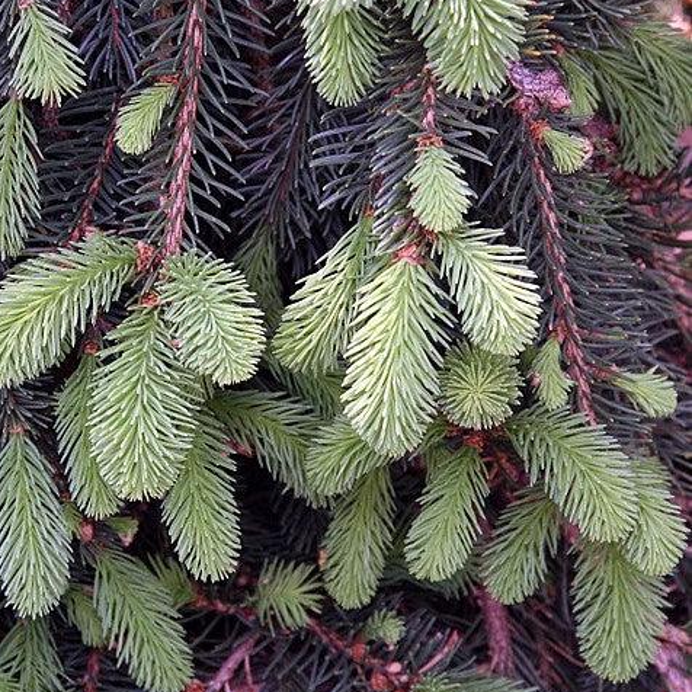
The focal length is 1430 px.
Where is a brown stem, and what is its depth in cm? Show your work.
Pixel: (558, 278)
Edge pixels: (521, 103), (593, 423)
Apparent size = sqrt((593 - 521)**2 + (423 - 103)**2) = 328 px
Real size ~ 10.9 cm
Depth = focal length * real size / apparent size = 1430 * 10.9 / 328 = 47.5 cm
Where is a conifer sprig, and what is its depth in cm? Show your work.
Pixel: (396, 356)
Edge pixels: (384, 452), (407, 256)
Apparent size = sqrt((407 - 384)**2 + (452 - 256)**2) = 197 px
Real size ~ 5.9 cm
Depth = focal length * real size / apparent size = 1430 * 5.9 / 197 = 42.8 cm
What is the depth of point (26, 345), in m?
0.438
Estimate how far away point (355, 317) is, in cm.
44.3
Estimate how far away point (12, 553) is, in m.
0.471
